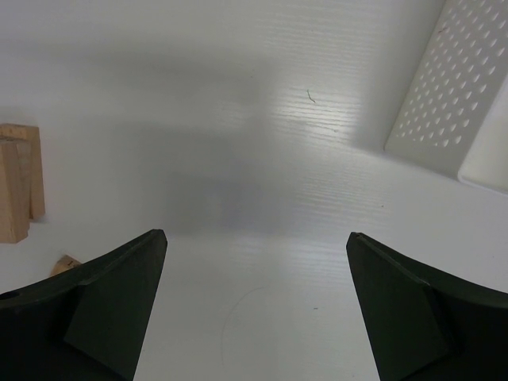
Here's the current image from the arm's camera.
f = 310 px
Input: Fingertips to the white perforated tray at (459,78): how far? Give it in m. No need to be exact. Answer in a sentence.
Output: The gap is 0.15 metres.
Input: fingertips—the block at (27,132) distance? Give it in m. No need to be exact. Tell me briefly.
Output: Around 0.21 metres, I'd say.
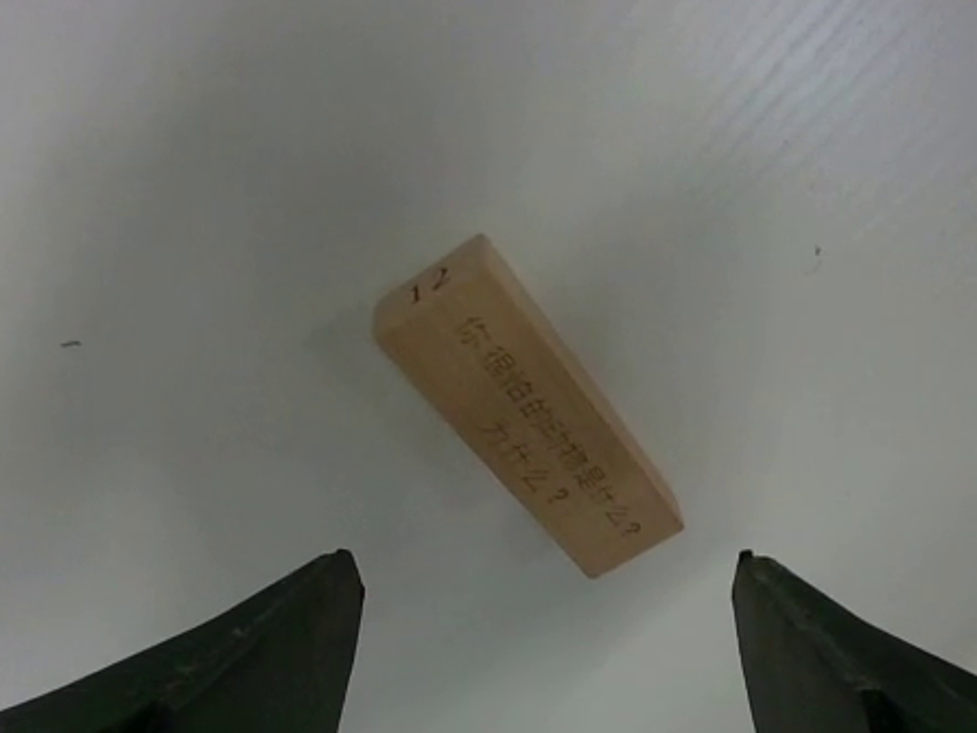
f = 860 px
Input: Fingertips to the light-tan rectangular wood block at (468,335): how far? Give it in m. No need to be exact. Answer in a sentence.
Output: The gap is 0.04 metres.
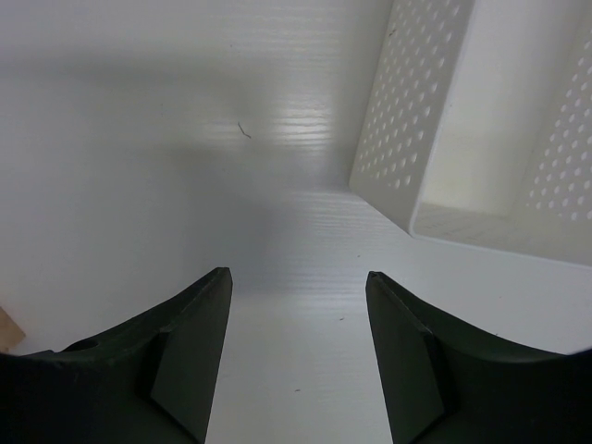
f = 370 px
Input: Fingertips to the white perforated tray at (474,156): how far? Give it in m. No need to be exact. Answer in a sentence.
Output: The gap is 0.16 metres.
